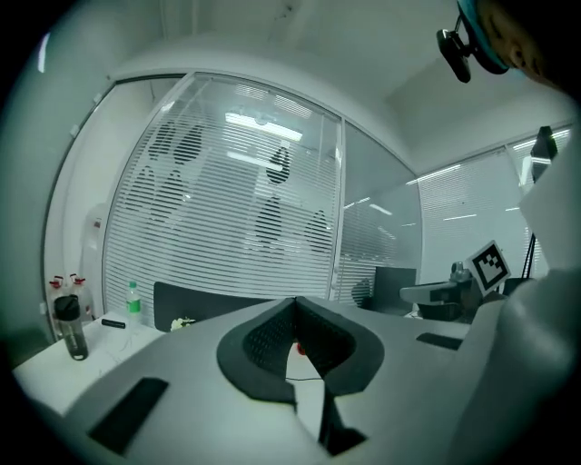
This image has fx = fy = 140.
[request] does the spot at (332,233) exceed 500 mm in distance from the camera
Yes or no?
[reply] Yes.
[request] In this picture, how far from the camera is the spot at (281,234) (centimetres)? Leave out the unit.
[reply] 69.3
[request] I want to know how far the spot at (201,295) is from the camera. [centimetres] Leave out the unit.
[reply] 47.2
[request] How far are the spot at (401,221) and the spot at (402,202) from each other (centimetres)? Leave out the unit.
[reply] 20.7
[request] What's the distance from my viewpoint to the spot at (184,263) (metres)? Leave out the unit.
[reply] 0.513
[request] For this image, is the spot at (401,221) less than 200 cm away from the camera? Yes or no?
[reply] Yes.
